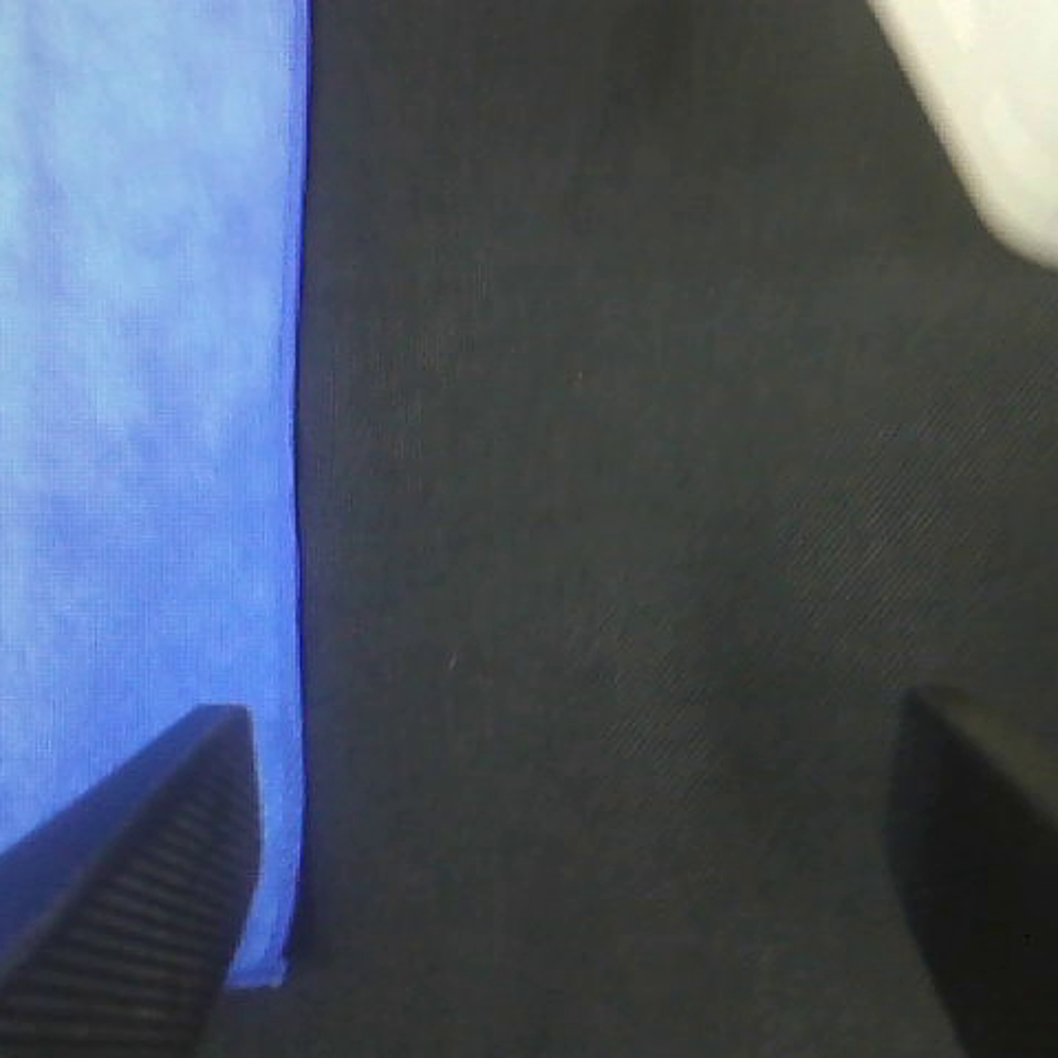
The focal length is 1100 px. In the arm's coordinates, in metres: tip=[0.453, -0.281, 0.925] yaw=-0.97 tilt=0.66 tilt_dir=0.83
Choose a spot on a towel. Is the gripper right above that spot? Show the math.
Towel: at (82, 166)
Going straight down, the gripper lands at: (667, 790)
Error right in the image ≈ -0.189 m
Error up in the image ≈ 0.201 m
Image right, in the arm's axes = (cos(yaw), sin(yaw)) = (cos(-0.97), sin(-0.97)) = (0.565, -0.825)
Image up, in the arm's axes = (-sin(yaw), cos(yaw)) = (0.825, 0.565)
Move = error right · image right + error up · image up = -0.189 · (0.565, -0.825) + 0.201 · (0.825, 0.565) = (0.059, 0.269) m
New position = tip + move = (0.453, -0.281) + (0.059, 0.269) = (0.512, -0.012) m
Length of the move = √(0.059² + 0.269²) = 0.275 m
Lined up (within 0.02 m)? 0.275 ≥ 0.02, so no
